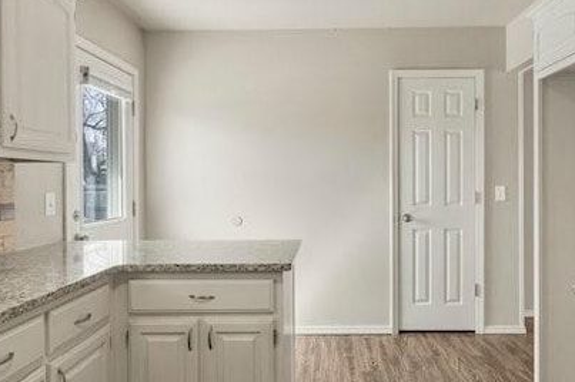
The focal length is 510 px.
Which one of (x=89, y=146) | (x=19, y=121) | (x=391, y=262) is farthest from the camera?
(x=391, y=262)

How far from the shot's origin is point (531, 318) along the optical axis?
14.9ft

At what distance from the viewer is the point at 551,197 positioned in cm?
265

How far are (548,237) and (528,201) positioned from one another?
6.54ft

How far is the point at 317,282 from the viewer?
411cm

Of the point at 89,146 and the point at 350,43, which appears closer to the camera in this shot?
the point at 89,146

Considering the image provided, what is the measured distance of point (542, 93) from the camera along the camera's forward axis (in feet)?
8.69

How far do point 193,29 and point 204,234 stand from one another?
5.38 ft

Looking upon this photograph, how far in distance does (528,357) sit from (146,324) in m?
2.67

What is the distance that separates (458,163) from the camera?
13.0ft

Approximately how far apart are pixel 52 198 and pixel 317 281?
2.08 meters

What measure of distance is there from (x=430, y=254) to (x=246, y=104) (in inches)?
74.4

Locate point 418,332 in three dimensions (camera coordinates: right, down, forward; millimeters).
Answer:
(1046, 1126, 4019)

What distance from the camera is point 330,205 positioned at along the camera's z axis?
4.08m

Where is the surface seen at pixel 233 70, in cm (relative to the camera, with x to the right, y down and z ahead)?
(-43, -97, 415)

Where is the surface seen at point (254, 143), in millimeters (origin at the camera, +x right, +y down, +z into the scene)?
(-256, -384, 4135)

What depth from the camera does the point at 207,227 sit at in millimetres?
4177

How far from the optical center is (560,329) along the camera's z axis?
265 cm

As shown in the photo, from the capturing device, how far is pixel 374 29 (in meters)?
4.01

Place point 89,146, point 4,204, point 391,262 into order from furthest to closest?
point 391,262, point 89,146, point 4,204

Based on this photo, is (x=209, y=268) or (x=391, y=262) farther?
(x=391, y=262)

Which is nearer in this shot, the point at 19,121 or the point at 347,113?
the point at 19,121

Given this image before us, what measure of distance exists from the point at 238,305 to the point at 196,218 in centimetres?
218
